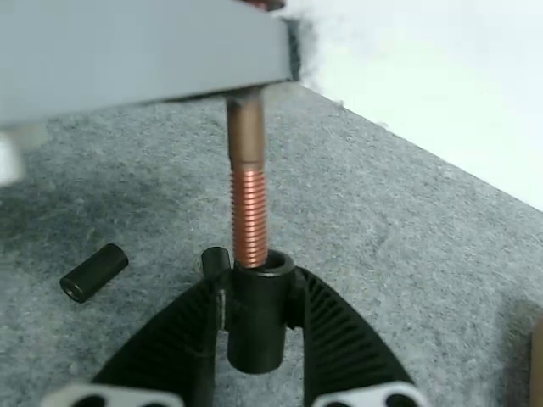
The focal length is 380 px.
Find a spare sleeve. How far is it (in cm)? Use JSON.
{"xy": [93, 272], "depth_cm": 21.6}
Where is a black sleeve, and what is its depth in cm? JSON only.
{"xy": [257, 318], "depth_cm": 11.7}
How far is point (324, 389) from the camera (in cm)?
8.0
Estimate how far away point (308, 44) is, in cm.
48.9
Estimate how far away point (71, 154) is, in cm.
30.1
